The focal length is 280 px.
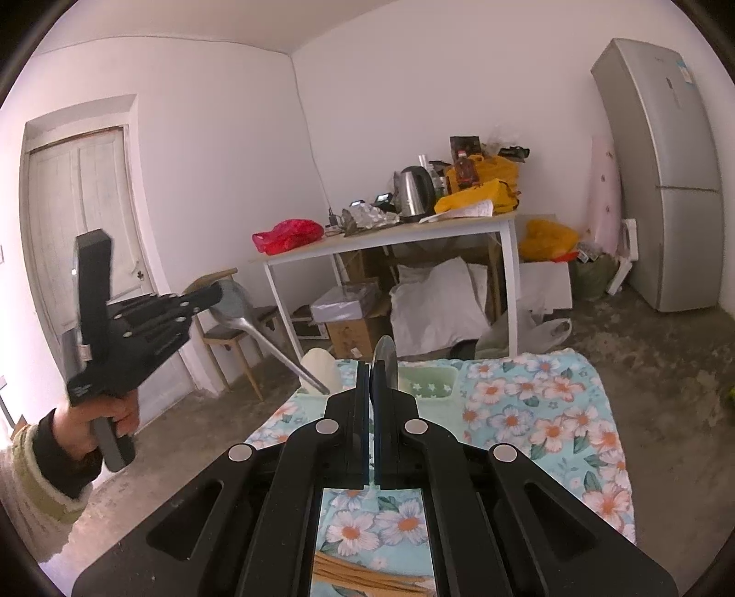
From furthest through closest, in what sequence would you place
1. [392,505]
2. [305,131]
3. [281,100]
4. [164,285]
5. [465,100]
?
[305,131]
[281,100]
[465,100]
[164,285]
[392,505]

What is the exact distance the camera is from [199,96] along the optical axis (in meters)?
1.314

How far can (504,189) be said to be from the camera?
754 millimetres

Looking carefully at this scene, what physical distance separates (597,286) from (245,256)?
2.345 meters

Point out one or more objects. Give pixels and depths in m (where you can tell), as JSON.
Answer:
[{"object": "pale green perforated basket", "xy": [429, 383], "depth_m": 0.293}, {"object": "metal spoon", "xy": [239, 305], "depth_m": 0.262}, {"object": "floral cloth", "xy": [542, 413], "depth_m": 0.326}, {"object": "cluttered white table", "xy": [391, 239], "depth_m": 0.948}, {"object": "door", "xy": [77, 220]}, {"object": "chair", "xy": [229, 331]}]

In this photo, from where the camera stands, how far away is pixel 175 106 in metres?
1.171

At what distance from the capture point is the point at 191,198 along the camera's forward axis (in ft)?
4.629

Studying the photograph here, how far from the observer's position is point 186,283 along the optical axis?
140.7cm

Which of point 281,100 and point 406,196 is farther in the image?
point 281,100

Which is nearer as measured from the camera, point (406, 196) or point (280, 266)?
point (406, 196)

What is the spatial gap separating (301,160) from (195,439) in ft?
7.501

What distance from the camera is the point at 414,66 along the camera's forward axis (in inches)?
63.90

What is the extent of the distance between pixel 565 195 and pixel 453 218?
138.7cm

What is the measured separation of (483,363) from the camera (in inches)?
19.56

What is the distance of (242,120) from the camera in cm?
168.2

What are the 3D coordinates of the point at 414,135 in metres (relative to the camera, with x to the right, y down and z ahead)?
(0.298, -1.274, 1.878)

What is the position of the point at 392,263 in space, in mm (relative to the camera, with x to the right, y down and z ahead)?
(134, -298, 2160)

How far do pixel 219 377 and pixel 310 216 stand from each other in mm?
1526
